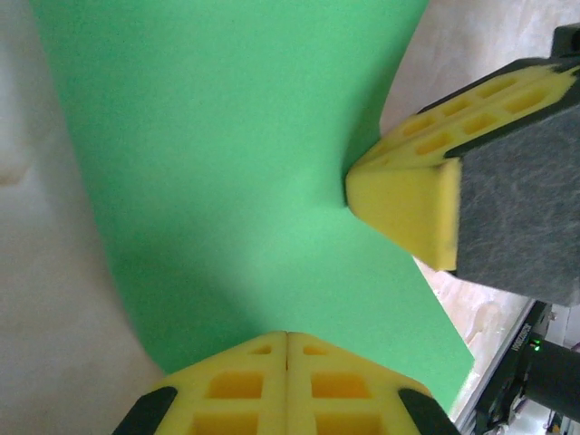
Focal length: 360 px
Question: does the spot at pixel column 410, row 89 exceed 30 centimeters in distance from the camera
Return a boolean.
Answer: False

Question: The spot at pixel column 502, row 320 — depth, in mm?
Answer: 305 millimeters

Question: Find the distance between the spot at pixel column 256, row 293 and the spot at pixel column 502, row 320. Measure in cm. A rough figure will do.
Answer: 29 centimeters

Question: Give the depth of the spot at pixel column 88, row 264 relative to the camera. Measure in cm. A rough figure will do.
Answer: 7 centimeters

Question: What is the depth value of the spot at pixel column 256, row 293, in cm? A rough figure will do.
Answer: 10 centimeters

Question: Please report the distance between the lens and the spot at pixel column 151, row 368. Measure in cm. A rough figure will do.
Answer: 8 centimeters

